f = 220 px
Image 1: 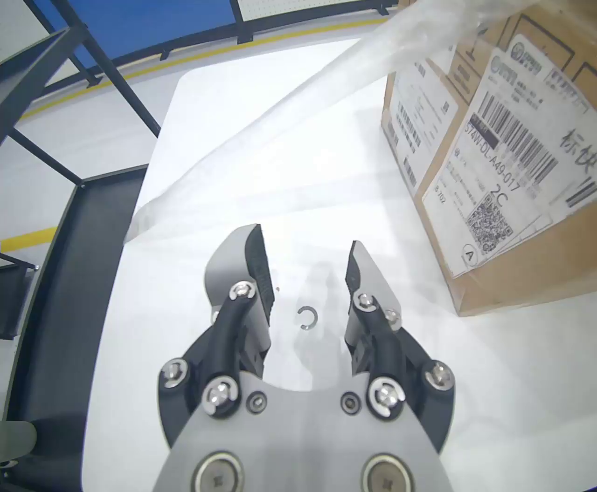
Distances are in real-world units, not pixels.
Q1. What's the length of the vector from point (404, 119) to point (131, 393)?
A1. 34.0 centimetres

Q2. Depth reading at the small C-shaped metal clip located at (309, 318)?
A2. 18.4 centimetres

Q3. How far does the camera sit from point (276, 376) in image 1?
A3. 16.8 centimetres

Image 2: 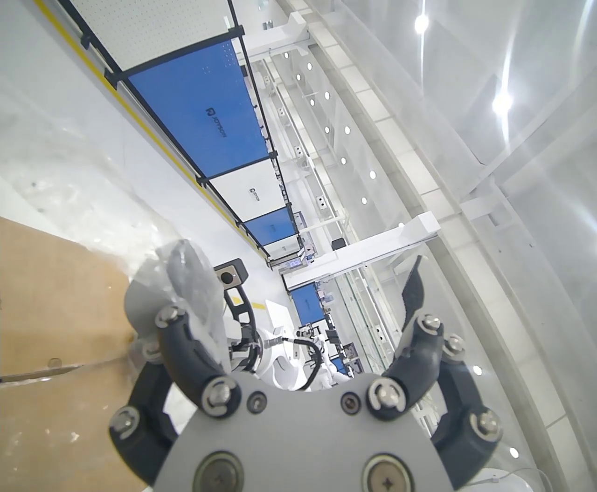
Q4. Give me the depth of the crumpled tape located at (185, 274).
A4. 9.2 centimetres

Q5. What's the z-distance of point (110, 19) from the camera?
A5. 135.3 centimetres

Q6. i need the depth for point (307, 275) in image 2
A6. 578.4 centimetres

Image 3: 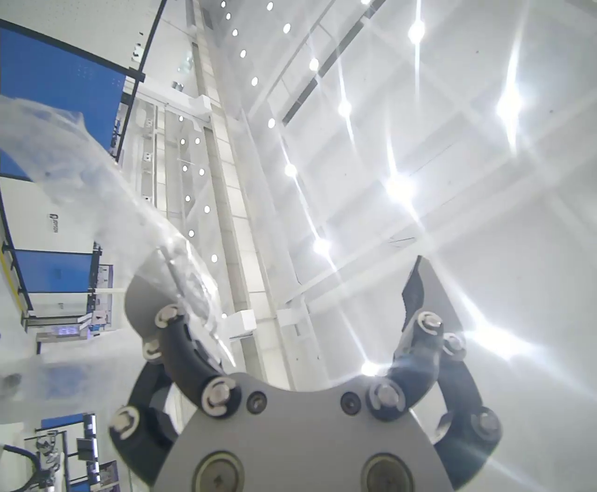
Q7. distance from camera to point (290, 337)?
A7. 499.4 centimetres

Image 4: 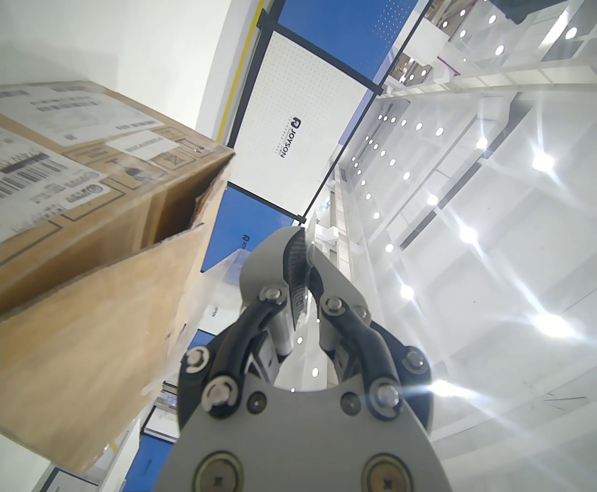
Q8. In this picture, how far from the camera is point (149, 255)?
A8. 11.3 centimetres

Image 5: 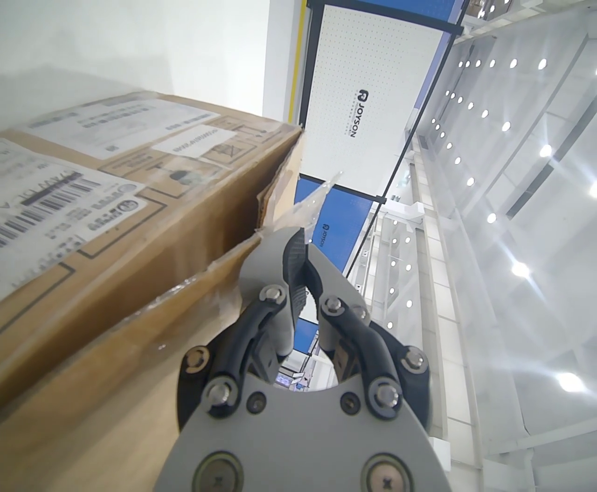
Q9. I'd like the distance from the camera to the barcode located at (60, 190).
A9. 8.6 centimetres

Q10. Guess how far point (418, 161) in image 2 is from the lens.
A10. 544.3 centimetres

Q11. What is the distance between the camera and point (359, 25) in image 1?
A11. 165.5 centimetres

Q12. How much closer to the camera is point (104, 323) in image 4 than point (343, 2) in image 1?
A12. 151.3 centimetres

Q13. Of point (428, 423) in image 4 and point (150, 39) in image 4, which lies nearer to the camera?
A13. point (428, 423) in image 4

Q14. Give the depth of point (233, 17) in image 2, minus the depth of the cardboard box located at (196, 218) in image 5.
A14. 150.5 centimetres

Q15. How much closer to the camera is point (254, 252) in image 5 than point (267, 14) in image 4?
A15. 160.3 centimetres

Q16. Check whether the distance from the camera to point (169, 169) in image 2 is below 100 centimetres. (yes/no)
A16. no

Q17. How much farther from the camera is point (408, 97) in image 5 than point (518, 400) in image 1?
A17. 166.8 centimetres

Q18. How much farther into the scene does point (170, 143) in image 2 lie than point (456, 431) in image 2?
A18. 233.4 centimetres

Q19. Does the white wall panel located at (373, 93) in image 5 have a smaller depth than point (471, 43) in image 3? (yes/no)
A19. yes

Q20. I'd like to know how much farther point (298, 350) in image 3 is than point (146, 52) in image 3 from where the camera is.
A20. 334.3 centimetres

